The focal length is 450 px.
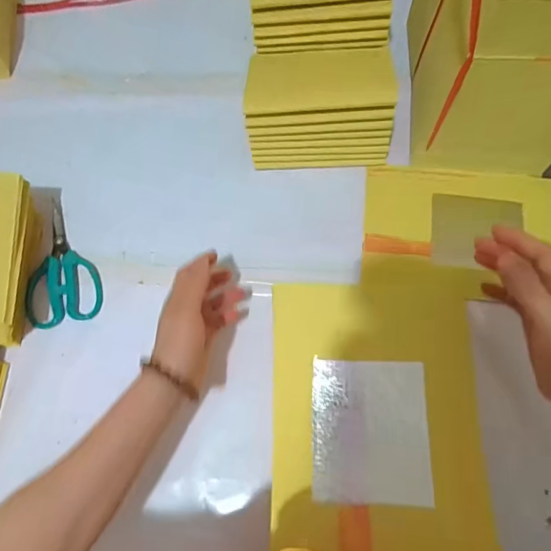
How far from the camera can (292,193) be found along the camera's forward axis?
0.536 metres

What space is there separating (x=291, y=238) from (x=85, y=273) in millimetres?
243

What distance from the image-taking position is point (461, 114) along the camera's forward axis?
0.480m

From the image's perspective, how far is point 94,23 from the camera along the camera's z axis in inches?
27.79

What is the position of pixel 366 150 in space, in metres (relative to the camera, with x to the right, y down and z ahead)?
(0.106, -0.146, 0.530)

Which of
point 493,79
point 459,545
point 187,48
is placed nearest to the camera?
point 459,545

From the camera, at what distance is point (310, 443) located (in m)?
0.354

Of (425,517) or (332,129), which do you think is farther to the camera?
(332,129)

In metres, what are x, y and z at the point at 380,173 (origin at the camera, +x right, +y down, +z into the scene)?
(0.128, -0.124, 0.553)

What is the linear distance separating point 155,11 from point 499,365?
0.750 meters

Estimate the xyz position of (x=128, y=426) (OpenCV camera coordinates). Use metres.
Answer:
(-0.111, 0.114, 0.342)

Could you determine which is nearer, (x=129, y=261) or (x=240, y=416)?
(x=240, y=416)

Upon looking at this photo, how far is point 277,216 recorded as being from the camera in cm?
53.3

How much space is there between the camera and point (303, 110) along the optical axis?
507 millimetres

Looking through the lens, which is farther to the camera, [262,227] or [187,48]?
[187,48]

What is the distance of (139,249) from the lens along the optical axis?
539 mm

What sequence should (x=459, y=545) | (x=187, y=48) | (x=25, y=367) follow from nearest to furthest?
(x=459, y=545) → (x=25, y=367) → (x=187, y=48)

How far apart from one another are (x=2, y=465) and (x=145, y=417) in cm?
22.9

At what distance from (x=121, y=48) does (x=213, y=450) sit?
66.0 centimetres

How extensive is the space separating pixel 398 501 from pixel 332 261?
0.255 metres

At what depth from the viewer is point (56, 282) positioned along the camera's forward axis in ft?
1.700

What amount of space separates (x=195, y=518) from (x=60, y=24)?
68.6 cm

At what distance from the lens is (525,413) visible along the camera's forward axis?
44.5 cm
